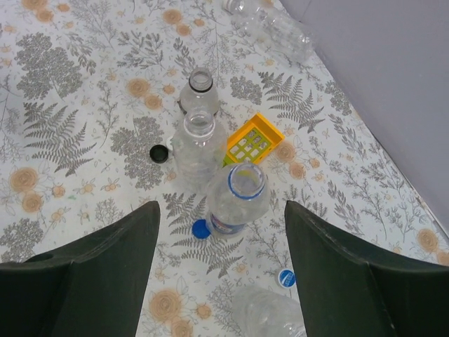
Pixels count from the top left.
Relative to where the hand is now, is the seemingly labelled bottle at (239, 189) left or right? Reply in plain English.
=> To reach the seemingly labelled bottle at (239, 189), the hand has to go right.
Report the distance the seemingly labelled bottle at (239, 189) lies ahead of the fingertips along the gripper's heading. Report lengths in centimetres. Reply in plain English.
=> The seemingly labelled bottle at (239, 189) lies ahead of the gripper tips, along the gripper axis, by 5.4 cm.
